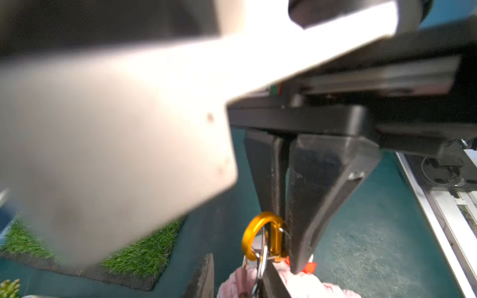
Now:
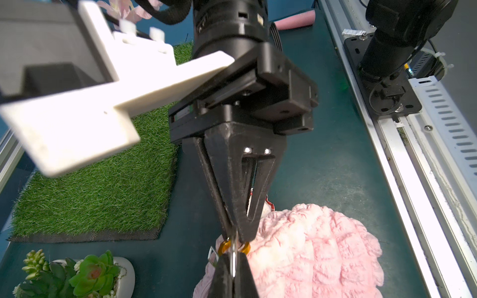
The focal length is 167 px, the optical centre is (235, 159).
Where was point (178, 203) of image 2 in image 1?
[183, 249]
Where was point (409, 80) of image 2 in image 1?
[465, 151]
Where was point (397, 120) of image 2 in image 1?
[456, 195]
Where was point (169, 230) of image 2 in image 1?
[166, 283]
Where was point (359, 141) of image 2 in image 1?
[409, 213]
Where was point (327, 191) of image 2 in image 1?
[369, 272]
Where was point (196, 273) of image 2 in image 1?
out of view
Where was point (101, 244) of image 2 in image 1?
[87, 283]
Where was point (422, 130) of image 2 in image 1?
out of view
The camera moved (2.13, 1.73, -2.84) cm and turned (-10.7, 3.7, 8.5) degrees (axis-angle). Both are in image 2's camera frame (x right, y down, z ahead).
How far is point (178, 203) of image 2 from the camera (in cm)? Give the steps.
In image 1: (183, 249)
Lens distortion: small, but non-square pixels can throw off triangulation
Depth by eye ≈ 29.2 cm
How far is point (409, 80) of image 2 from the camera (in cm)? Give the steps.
In image 1: (465, 151)
Lens distortion: small
With the camera's turn undone = (465, 151) rotated by (10.7, -3.7, -8.5) degrees = (440, 89)
Parallax in x = 440 - 409 = 31 px
Pixels from centre = 440 - 235 = 205 px
Depth = (focal length * move right - pixels from centre * move ahead) / parallax = (167 * 2.13 - 205 * (-2.84)) / 31 = (355.71 - (-582.2)) / 31 = 937.91 / 31 = 30.3 cm
